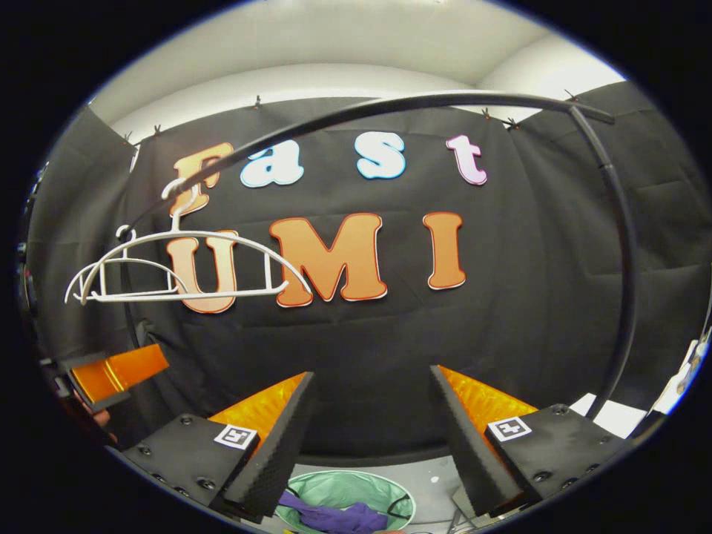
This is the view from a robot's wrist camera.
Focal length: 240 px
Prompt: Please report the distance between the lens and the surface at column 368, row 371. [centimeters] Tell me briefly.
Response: The surface at column 368, row 371 sits about 78.6 centimetres away.

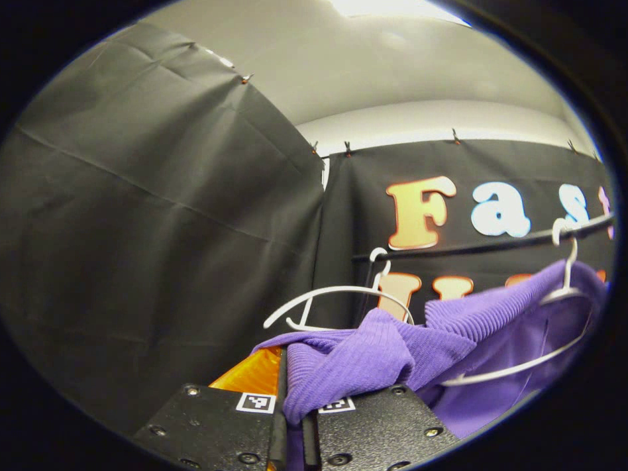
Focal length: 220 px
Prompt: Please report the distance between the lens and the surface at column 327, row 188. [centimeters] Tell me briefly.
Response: The surface at column 327, row 188 sits about 109.3 centimetres away.

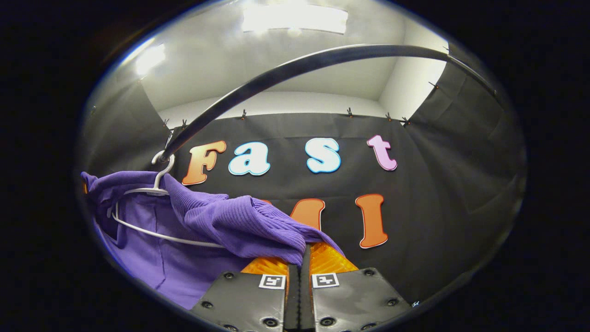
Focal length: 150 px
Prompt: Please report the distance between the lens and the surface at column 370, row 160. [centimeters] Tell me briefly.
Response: The surface at column 370, row 160 sits about 83.6 centimetres away.

